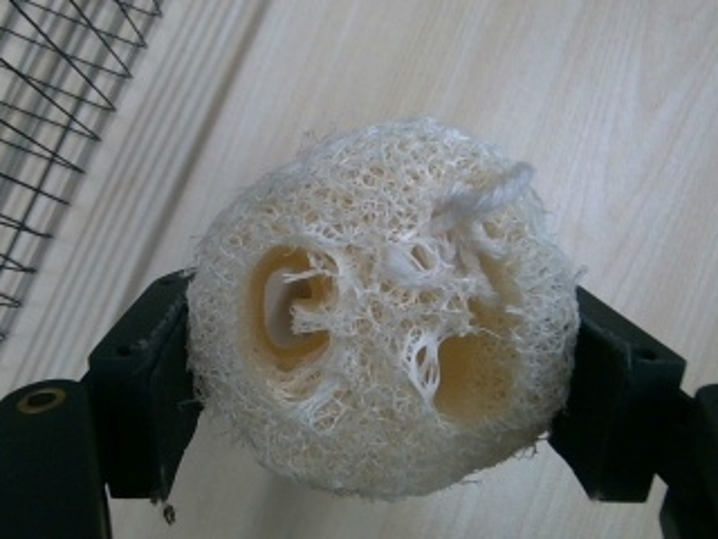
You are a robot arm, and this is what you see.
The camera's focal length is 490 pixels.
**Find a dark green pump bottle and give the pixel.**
not visible

**How far does the camera sit from the surface at (716, 221)?**
190 mm

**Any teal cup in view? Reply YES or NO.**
NO

**Along the viewing direction, how far away is the surface at (23, 176)?**
170 mm

**Where in the image do you see a pale round loofah sponge, and how far from the camera (in millimetres)?**
(384, 308), 76 mm

